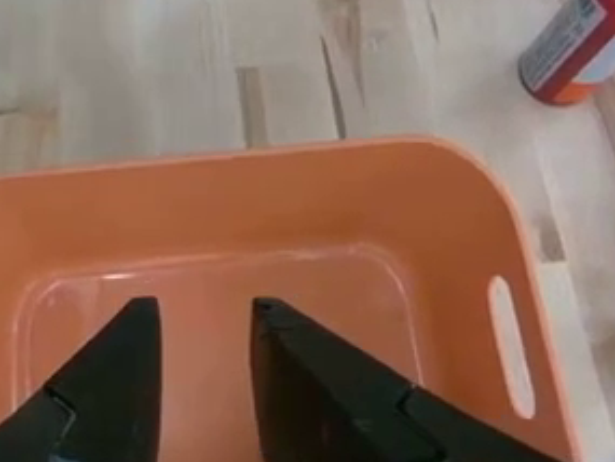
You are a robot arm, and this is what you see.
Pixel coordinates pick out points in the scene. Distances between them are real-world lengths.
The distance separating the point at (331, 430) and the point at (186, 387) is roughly 22.3 centimetres.
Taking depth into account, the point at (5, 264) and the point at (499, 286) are 19.0 centimetres apart.
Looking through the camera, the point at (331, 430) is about 8.0 centimetres away.
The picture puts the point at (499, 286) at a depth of 27.9 centimetres.
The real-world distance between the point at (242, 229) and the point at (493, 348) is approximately 10.3 centimetres.
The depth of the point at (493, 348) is 26.7 centimetres.
